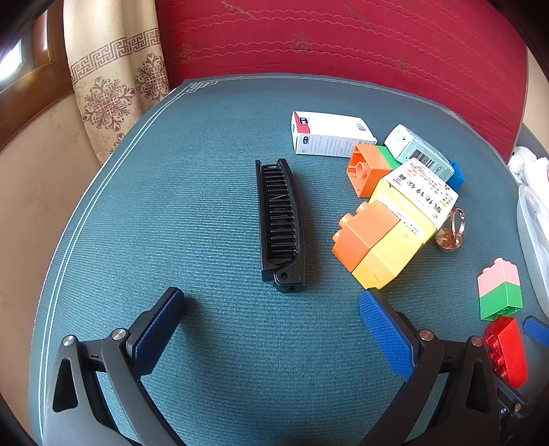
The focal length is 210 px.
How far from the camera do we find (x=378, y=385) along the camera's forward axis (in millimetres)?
77

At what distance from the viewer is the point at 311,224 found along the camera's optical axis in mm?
137

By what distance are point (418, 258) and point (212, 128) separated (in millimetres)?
241

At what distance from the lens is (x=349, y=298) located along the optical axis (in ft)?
0.351

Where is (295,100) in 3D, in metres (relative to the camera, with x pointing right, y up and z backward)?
(0.038, 0.195, -0.274)

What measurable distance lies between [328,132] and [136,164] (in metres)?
0.200

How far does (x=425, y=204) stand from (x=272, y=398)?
0.418 feet

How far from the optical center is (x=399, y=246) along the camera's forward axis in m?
0.092

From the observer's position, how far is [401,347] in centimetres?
6.0

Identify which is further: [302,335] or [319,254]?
[319,254]

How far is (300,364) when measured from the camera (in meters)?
0.088

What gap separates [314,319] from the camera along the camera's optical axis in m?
0.101

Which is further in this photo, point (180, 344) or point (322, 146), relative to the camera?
point (322, 146)

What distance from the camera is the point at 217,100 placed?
28.4 cm

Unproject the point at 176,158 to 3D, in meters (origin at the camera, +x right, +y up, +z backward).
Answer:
(-0.093, 0.071, -0.187)

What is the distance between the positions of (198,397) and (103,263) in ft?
0.374

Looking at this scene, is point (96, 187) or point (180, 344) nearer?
point (180, 344)

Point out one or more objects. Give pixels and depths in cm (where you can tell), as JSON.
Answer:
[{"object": "teal mat", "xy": [206, 171], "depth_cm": 17.2}, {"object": "yellow box", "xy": [411, 202], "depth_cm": 9.5}, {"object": "curtain", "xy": [113, 89]}, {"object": "orange brick", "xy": [365, 169], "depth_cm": 13.9}, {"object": "gold ring", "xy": [451, 230]}, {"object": "black folding comb", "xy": [279, 223], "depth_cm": 12.0}]
